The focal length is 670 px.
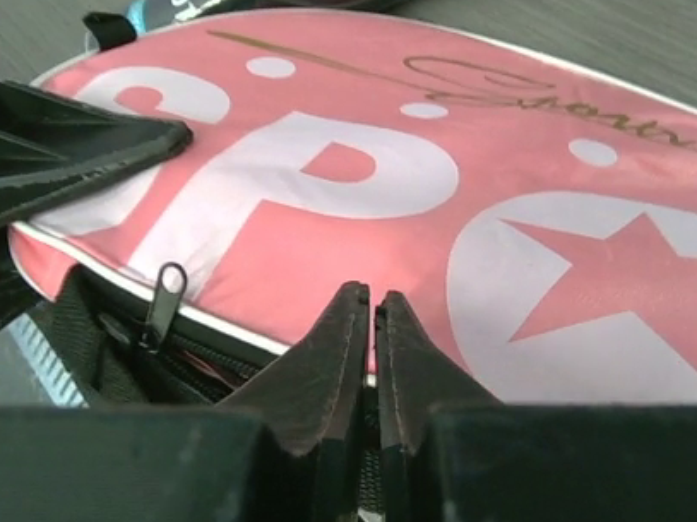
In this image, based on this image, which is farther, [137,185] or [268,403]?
[137,185]

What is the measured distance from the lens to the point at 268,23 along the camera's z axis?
0.321m

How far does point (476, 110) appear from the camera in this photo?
26.0 cm

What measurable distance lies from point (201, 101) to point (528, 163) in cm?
12.1

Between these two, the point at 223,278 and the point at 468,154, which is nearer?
the point at 223,278

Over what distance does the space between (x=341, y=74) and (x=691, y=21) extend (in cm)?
16.6

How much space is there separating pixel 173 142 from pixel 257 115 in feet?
0.120

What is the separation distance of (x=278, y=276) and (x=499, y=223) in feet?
0.211

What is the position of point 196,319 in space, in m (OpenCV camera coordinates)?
(-0.038, 0.015, 0.173)

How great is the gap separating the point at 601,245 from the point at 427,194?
52 mm

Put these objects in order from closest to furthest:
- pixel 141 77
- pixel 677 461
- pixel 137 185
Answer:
pixel 677 461
pixel 137 185
pixel 141 77

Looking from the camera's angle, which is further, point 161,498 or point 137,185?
point 137,185

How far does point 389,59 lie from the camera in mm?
299

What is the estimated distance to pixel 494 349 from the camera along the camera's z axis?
15.9 centimetres

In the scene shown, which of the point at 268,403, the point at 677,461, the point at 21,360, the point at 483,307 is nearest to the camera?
the point at 677,461

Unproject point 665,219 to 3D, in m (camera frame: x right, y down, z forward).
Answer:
(0.098, -0.013, 0.201)

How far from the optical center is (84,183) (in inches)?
8.42

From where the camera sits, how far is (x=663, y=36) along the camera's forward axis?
0.302 metres

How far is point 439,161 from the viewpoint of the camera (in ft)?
0.719

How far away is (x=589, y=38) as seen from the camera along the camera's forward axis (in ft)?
1.053

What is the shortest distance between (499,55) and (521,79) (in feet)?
0.084

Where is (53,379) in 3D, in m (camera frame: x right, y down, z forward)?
(-0.214, 0.085, 0.502)

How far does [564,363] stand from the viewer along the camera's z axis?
0.156 meters
